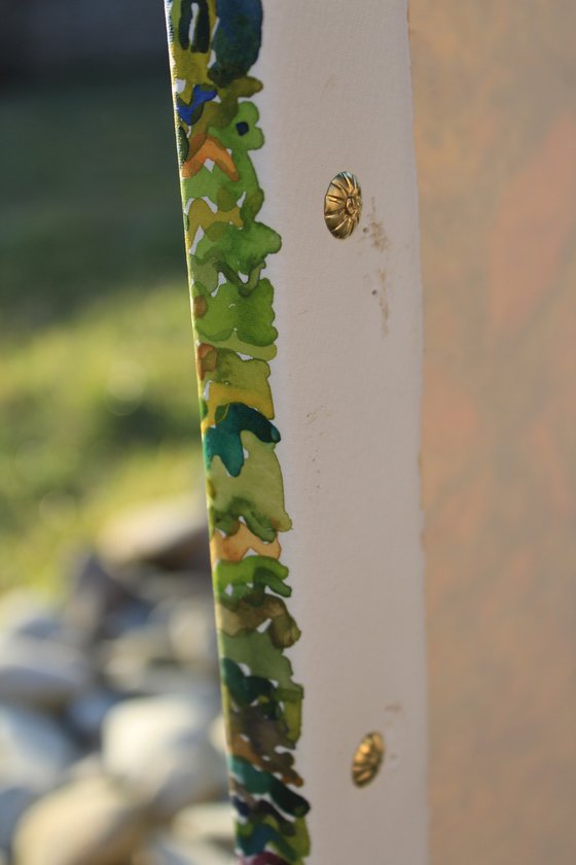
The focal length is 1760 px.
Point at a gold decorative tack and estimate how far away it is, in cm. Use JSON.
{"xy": [343, 205], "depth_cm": 28.8}
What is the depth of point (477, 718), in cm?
35.9
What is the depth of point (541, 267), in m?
0.346
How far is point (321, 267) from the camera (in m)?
0.286
